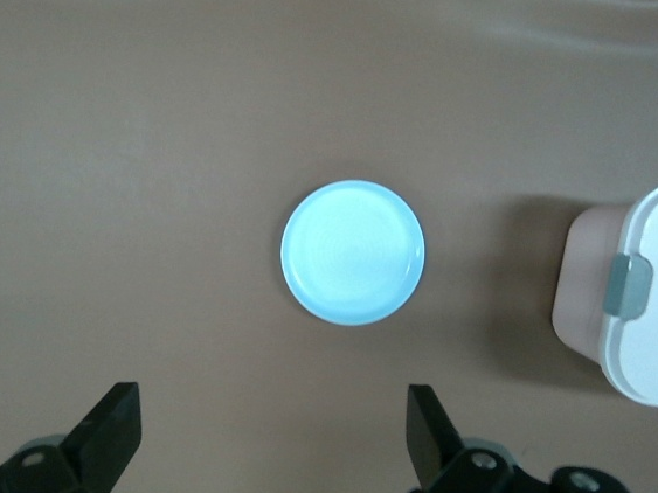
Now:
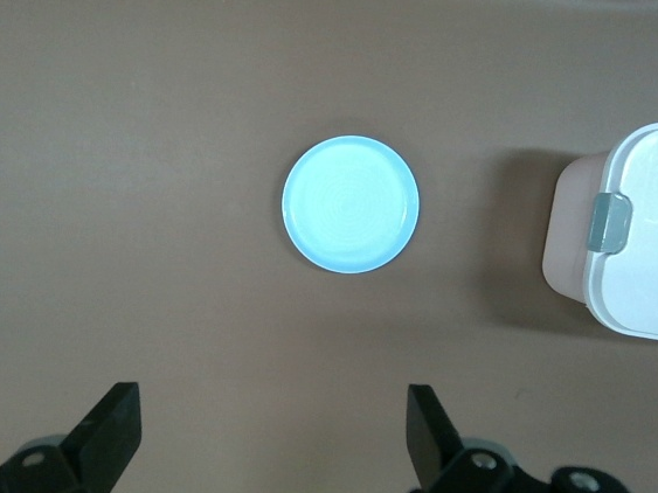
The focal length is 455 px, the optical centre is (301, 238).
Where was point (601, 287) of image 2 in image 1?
[618, 354]
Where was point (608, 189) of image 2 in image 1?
[627, 250]
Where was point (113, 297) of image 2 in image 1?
[101, 344]
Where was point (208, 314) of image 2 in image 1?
[201, 364]
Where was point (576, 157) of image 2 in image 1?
[589, 205]
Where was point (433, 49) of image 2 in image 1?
[441, 90]
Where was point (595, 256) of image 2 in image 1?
[612, 320]
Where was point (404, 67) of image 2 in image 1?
[411, 108]
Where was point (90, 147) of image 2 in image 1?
[80, 187]
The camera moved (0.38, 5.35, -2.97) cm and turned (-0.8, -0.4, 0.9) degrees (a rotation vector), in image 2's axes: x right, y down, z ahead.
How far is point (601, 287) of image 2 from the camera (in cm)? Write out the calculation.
Match in image 1: (618, 354)
Lens distortion: small
With the camera's turn undone = (618, 354) rotated by (0.8, 0.4, -0.9) degrees = (623, 343)
Shift in y = 343 - 287 = 56 px
Pixels from centre = 343 - 238 = 105 px
Depth = (focal length × move down - pixels from centre × move ahead) / shift = (455 × 5.35 - 105 × (-2.97)) / 56 = (2434.25 - (-311.85)) / 56 = 2746.1 / 56 = 49.0 cm
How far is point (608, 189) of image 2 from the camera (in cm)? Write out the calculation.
Match in image 1: (627, 250)
Lens distortion: small
With the camera's turn undone = (627, 250) rotated by (0.8, 0.4, -0.9) degrees = (632, 239)
Shift in y = 239 - 189 = 50 px
Pixels from centre = 239 - 238 = 1 px
Depth = (focal length × move down - pixels from centre × move ahead) / shift = (455 × 5.35 - 1 × (-2.97)) / 50 = (2434.25 - (-2.97)) / 50 = 2437.22 / 50 = 48.7 cm
